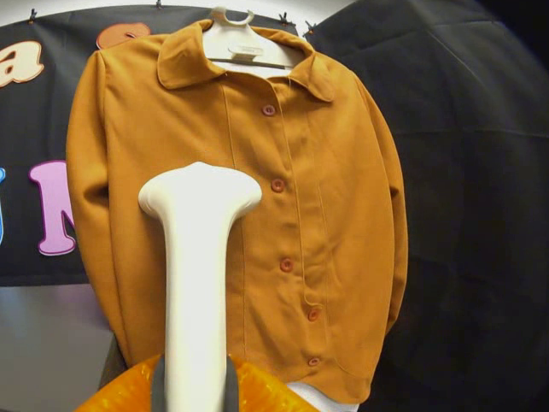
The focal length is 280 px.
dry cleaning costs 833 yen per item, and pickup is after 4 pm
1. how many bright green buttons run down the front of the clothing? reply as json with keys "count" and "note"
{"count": 0, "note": "the buttons are reddish, not bright green"}
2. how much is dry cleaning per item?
dry cleaning is 833 yen per item.
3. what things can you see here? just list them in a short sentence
there's a mustard-orange button-up jacket on a white hanger, a white t-shaped tool, orange gripper fingers, and black fabric with some colorful letters.
4. Estimate depth: the jacket at pixel (x=311, y=193). Give it in millimeters. Tell me briefly.
I'd estimate 322 millimeters.
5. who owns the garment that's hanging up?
can't tell from the photo
